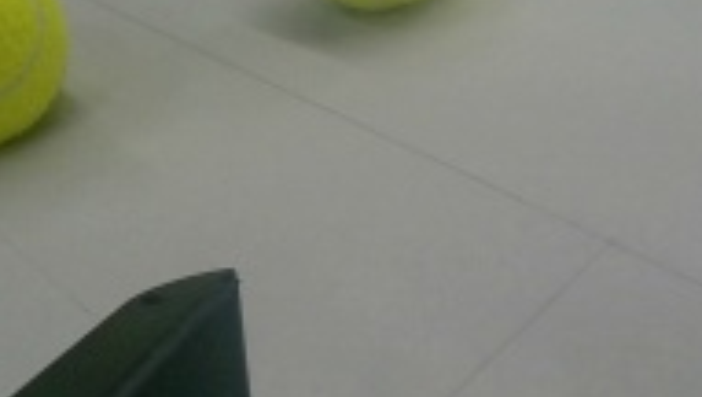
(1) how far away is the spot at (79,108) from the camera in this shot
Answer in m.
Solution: The camera is 0.280m from the spot at (79,108).
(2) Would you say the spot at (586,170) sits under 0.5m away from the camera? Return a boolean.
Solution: true
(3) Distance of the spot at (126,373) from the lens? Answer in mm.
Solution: 74mm, roughly.
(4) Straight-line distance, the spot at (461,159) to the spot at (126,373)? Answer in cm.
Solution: approx 16.0cm
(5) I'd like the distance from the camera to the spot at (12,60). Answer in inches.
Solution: Approximately 9.6in.
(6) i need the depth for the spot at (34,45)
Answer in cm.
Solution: It's 24.7cm away.
